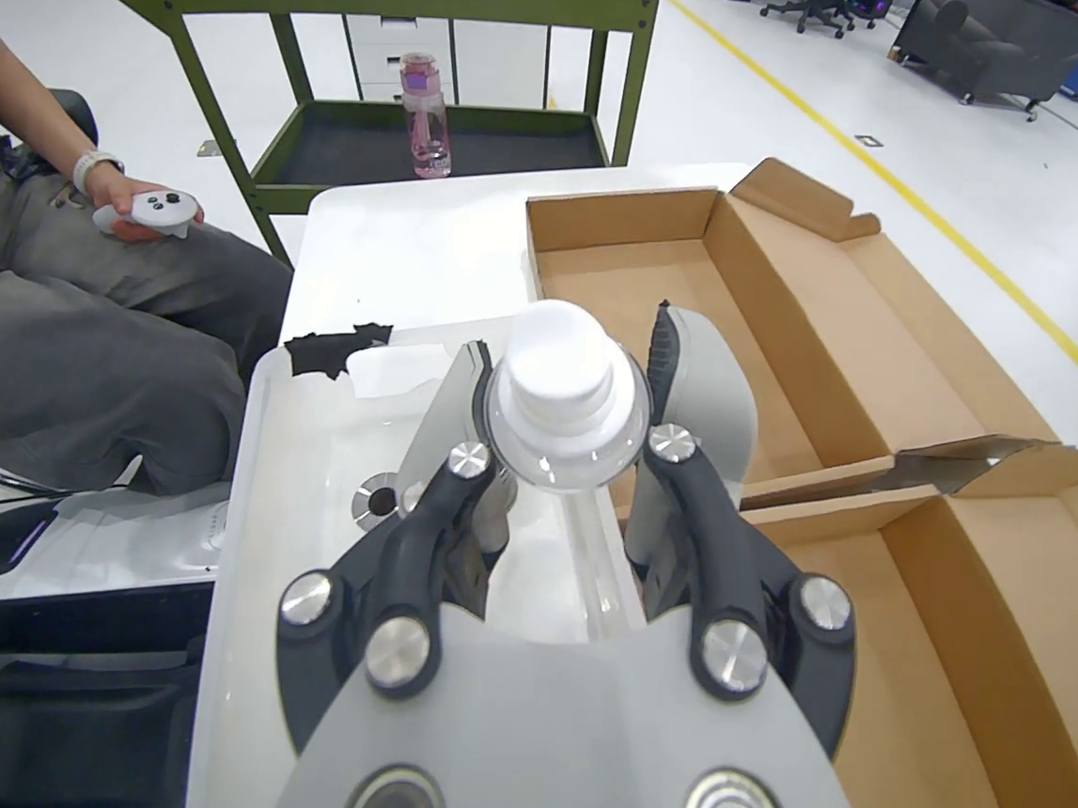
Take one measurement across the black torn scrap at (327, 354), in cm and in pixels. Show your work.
Physical size ~ 6.2 cm
Edge pixels: (290, 361), (387, 345)
Apparent size = sqrt((387 - 290)**2 + (361 - 345)**2) = 98 px
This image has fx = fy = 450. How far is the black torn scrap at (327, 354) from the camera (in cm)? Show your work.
Distance from the camera = focal length * physical size / apparent size = 450 * 6.2 / 98 = 28.5 cm
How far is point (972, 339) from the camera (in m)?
0.469
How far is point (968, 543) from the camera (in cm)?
26.5
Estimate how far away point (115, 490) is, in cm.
55.1
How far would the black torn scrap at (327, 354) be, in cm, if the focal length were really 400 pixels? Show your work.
Distance from the camera = focal length * physical size / apparent size = 400 * 6.2 / 98 = 25.3 cm
